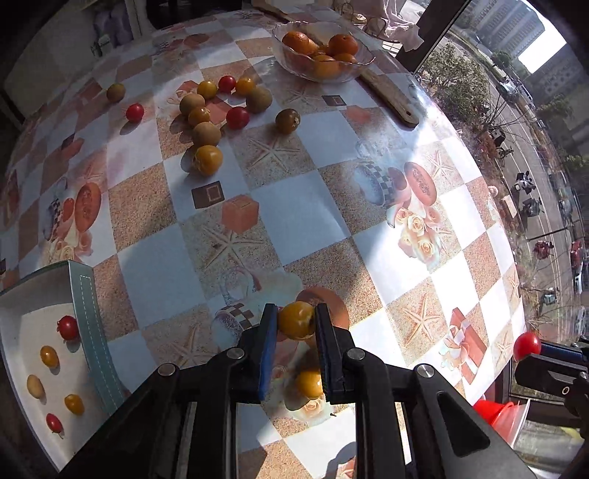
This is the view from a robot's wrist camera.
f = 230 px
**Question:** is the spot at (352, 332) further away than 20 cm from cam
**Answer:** no

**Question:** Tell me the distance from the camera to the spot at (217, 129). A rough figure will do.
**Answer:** The spot at (217, 129) sits about 17 cm away.

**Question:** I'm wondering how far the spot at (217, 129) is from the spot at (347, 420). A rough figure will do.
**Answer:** Looks like 27 cm.

